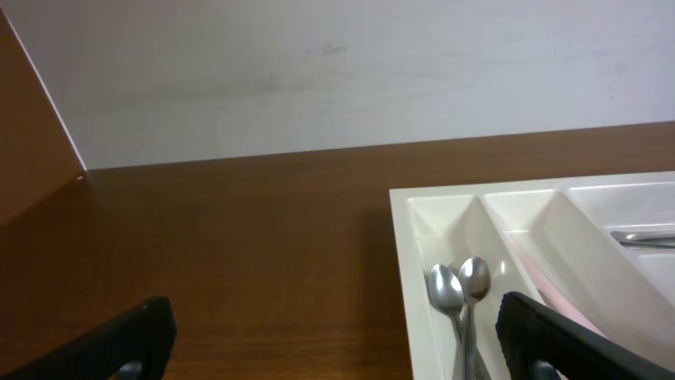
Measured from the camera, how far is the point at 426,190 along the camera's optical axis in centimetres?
37.5

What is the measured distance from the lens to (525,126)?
1.920 feet

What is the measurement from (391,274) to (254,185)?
28.4 cm

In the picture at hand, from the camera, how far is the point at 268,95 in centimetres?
58.2

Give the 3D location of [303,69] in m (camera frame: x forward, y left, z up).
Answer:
(0.561, 0.058, 0.199)

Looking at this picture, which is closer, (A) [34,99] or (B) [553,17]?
(B) [553,17]

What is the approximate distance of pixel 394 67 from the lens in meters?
0.553

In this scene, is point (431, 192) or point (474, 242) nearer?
point (474, 242)

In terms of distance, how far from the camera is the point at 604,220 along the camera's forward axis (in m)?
0.357

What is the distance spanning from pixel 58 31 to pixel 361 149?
0.530 m

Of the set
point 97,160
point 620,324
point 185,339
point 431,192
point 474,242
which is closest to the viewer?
point 620,324

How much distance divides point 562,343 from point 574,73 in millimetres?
617

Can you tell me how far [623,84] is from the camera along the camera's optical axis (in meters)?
0.545

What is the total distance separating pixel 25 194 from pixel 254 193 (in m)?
0.386

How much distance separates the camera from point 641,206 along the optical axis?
348mm

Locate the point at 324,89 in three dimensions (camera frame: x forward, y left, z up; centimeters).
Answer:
(57.4, 2.4, 17.0)

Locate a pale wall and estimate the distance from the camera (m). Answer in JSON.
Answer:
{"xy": [338, 73], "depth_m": 0.561}

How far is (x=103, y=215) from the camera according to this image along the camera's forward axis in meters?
0.505

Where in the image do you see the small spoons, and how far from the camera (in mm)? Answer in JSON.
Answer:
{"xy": [466, 286], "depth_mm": 296}
